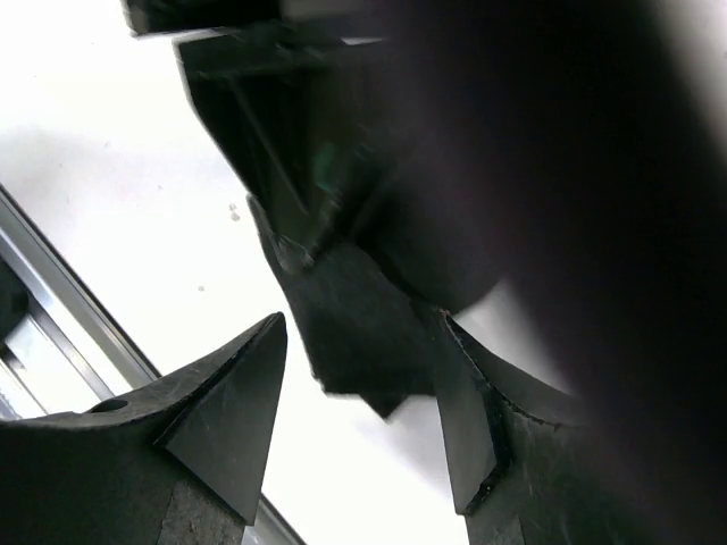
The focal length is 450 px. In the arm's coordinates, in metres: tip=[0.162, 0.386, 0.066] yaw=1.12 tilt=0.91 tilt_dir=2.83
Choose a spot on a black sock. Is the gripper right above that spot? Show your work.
Black sock: at (358, 329)
Where the gripper would land: (366, 321)
Gap right in the image: about -0.003 m
Gap up in the image: about -0.003 m
Image right, in the arm's axes = (cos(yaw), sin(yaw)) = (cos(1.12), sin(1.12)) = (0.436, 0.900)
Image up, in the arm's axes = (-sin(yaw), cos(yaw)) = (-0.900, 0.436)
Move = gap right * image right + gap up * image up = -0.003 * (0.436, 0.900) + (-0.003) * (-0.900, 0.436) = (0.001, -0.004) m
New position = tip + move = (0.162, 0.386) + (0.001, -0.004) = (0.163, 0.382) m
Distance to move = sqrt(0.001^2 + (-0.004)^2) = 0.004 m
Lined up (within 0.02 m)? 0.004 < 0.02, so yes
